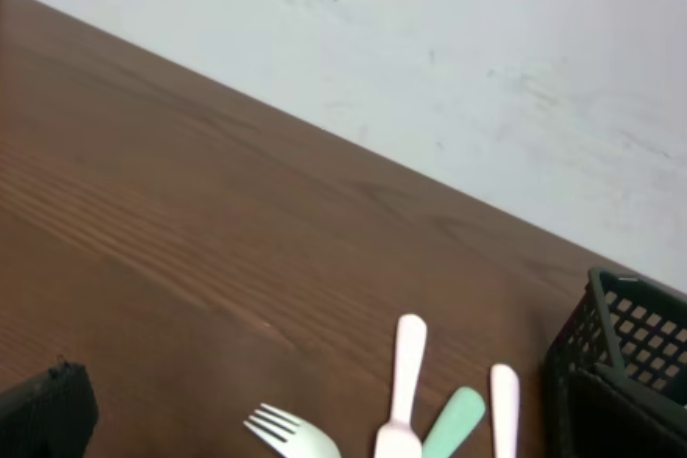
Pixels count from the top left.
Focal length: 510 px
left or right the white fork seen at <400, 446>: right
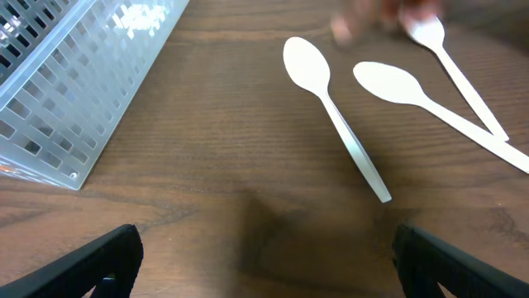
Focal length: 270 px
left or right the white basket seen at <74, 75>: left
